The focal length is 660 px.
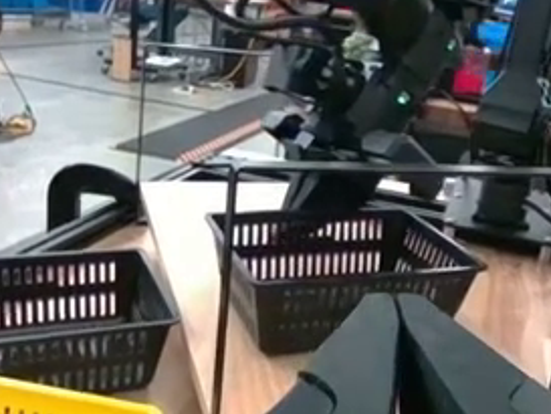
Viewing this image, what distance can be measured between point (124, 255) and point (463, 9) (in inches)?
11.65

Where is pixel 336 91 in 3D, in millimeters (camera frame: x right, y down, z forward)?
(44, -82, 467)

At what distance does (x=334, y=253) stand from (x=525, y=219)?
33.0 centimetres

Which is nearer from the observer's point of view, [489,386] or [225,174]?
[489,386]

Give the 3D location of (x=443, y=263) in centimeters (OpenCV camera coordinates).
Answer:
(11.4, 3.8, 43.3)

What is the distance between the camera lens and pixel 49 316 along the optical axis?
47.3 centimetres

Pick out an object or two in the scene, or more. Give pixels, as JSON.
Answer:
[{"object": "table", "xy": [273, 392]}]

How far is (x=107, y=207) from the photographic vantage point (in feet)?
2.19

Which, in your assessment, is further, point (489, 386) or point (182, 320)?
point (182, 320)

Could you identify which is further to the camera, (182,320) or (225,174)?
(225,174)

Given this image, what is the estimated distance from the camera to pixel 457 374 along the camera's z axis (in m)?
0.07

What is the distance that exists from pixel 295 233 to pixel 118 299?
0.452ft

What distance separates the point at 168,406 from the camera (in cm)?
40.0

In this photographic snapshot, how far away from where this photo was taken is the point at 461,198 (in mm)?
767

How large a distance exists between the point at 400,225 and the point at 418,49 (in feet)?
0.43

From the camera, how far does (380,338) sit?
85 millimetres

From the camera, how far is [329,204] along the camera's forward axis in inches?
18.67

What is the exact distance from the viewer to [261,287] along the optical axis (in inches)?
14.70
